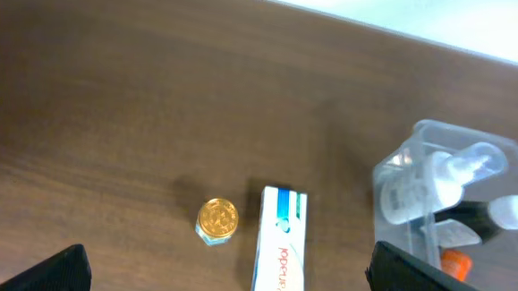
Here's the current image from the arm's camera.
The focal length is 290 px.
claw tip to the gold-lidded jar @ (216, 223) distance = 19 cm
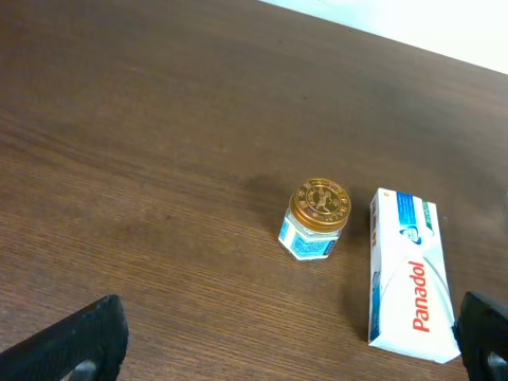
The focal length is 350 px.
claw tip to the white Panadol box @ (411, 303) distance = 15 cm
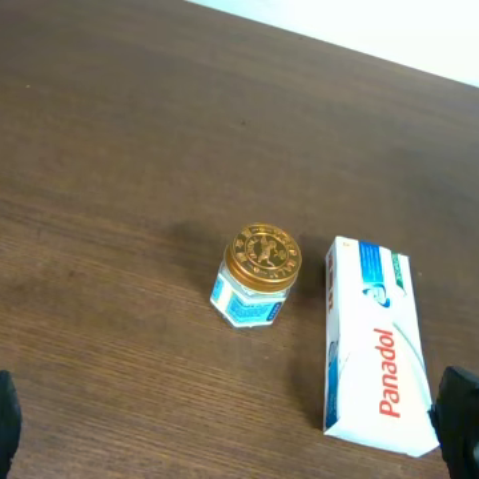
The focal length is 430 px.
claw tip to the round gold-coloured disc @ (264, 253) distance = 13 cm
